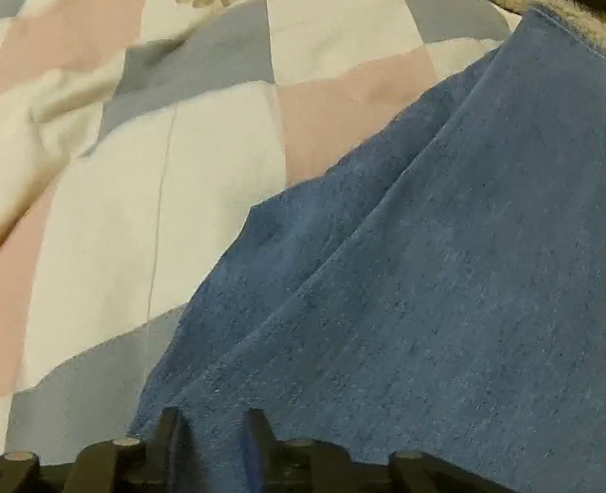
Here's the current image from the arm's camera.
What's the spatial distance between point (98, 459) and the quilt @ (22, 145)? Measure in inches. approximately 9.4 inches
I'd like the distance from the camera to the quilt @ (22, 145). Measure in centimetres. approximately 25.9 centimetres
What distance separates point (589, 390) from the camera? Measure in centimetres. approximately 18.7 centimetres
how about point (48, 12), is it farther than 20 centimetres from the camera yes
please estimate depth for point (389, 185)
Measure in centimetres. approximately 21.7 centimetres
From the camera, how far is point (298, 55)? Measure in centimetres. approximately 34.3 centimetres
